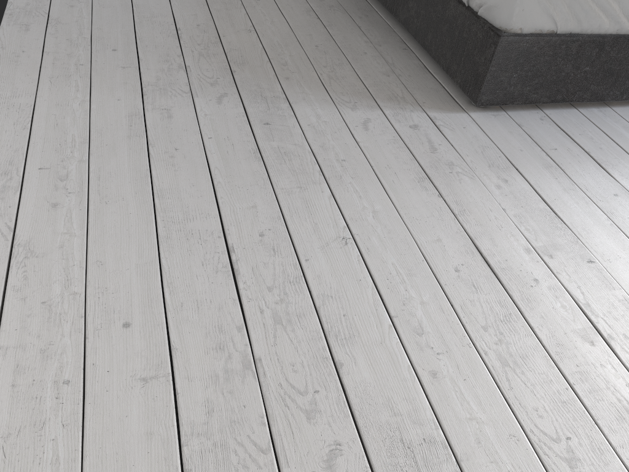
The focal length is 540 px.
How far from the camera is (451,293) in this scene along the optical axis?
141cm

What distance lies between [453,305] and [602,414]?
0.40 m

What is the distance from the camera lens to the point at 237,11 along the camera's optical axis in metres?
2.60

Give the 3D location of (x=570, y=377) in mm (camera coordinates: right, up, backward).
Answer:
(593, -331, -1263)

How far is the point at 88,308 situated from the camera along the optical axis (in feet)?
4.06

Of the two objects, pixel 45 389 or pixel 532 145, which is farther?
pixel 532 145

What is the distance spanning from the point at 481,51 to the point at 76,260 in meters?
1.59

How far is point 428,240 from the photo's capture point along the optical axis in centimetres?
155

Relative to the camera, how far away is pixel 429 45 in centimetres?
240

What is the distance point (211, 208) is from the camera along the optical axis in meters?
1.54

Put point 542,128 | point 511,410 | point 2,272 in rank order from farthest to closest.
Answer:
point 542,128 > point 2,272 > point 511,410

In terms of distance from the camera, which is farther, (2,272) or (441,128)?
(441,128)

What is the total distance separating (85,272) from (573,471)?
3.81 ft

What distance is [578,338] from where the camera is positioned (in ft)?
4.43

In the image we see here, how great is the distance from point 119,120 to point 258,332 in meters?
0.97

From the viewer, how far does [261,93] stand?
205 centimetres

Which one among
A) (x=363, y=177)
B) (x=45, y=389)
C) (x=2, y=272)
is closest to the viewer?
(x=45, y=389)

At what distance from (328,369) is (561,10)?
1561mm

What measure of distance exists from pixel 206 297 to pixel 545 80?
5.25 ft

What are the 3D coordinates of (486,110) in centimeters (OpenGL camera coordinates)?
(69, 49, -218)

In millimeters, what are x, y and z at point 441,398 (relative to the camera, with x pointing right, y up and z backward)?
(276, -356, -1179)

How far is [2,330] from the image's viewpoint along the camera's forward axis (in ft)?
3.83

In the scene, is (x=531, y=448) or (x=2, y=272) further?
(x=2, y=272)
